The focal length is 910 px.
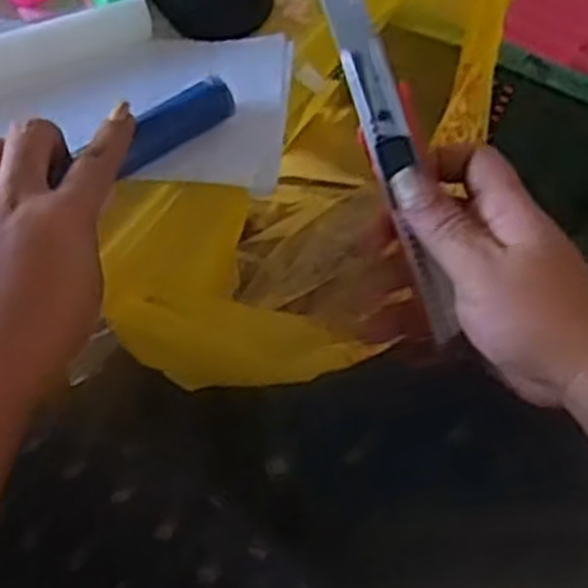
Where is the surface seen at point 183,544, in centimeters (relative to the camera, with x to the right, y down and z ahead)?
(-6.3, 14.0, 51.5)

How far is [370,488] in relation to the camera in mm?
1010

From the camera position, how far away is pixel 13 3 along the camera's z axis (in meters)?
0.493

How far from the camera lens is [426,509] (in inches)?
39.84

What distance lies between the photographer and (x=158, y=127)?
435 mm

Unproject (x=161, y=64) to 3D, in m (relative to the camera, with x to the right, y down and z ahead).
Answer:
(-0.072, -0.125, 0.486)

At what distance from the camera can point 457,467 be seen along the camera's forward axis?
1.013 metres

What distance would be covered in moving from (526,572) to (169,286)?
657mm

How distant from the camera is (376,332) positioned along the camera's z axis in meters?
0.435

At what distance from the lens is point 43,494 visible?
1.756ft

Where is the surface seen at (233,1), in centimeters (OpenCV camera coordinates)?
(-3.3, -15.4, 47.8)

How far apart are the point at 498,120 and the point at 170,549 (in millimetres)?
455

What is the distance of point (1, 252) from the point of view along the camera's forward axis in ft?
1.167

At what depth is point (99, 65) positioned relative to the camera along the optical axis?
1.568 ft

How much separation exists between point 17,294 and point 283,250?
0.900ft

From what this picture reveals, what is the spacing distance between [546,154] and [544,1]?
0.182 metres

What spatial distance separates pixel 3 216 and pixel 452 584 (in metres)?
0.772
